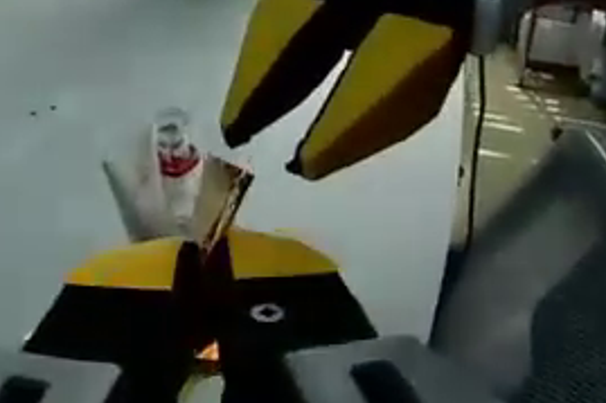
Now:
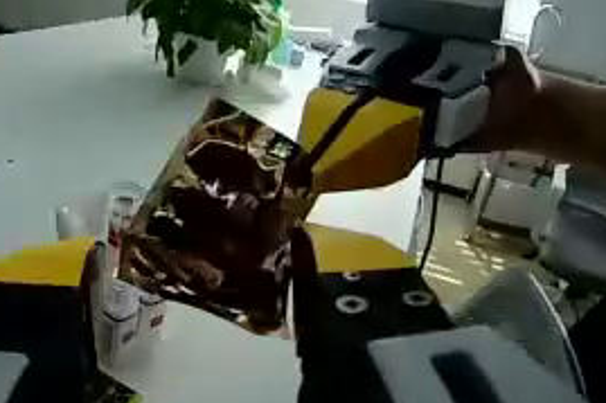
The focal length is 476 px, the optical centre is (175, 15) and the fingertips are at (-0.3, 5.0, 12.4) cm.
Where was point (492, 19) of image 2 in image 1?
out of view
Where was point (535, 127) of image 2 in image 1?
out of view
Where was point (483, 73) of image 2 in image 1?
out of view
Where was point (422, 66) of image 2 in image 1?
out of view
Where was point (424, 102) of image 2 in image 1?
[455, 13]
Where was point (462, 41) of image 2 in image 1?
out of view
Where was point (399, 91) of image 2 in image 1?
out of view
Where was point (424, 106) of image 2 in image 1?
[455, 22]
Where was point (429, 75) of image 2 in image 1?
out of view
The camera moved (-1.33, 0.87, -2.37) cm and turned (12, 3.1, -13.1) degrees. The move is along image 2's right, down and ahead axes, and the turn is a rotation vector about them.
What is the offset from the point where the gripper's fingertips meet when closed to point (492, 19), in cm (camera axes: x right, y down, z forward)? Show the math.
In image 1: out of view, so can't triangulate
Depth by eye: about 19.1 cm
Right of the camera: about 15.1 cm
Down from the camera: about 0.2 cm
From the fingertips = (right, down, depth) - fingertips = (15.1, 0.2, 19.1) - (-0.3, 5.0, 12.4) = (15.4, -4.8, 6.7) cm
Between the fingers? no
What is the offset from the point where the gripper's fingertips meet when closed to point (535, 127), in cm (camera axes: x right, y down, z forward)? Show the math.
In image 1: out of view, so can't triangulate
Depth by eye: about 23.6 cm
Right of the camera: about 23.2 cm
Down from the camera: about 7.2 cm
From the fingertips = (right, down, depth) - fingertips = (23.2, 7.2, 23.6) - (-0.3, 5.0, 12.4) = (23.5, 2.2, 11.2) cm
Between the fingers? no
